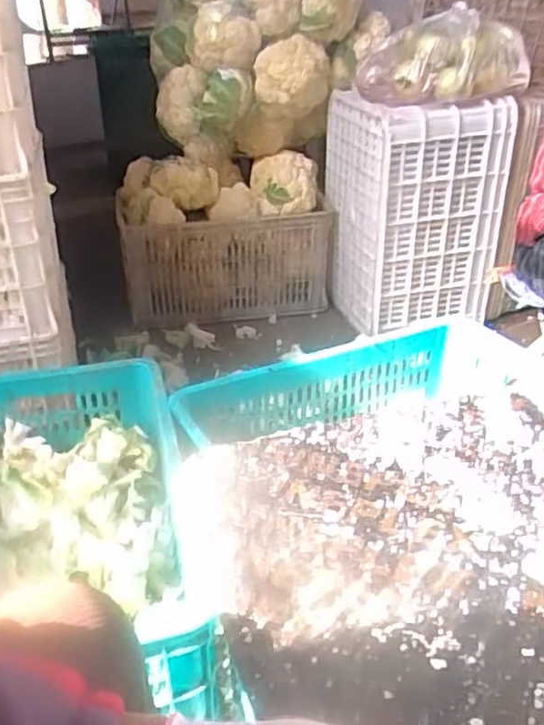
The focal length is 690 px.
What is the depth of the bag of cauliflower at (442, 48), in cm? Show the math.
Edges: (354, 79), (526, 48)
Real size ≈ 36.1 cm
Size in pixels = √((526 - 354)² + (79 - 48)²) = 175 px
Depth = focal length · real size / size in pixels = 690 · 36.1 / 175 = 142.3 cm
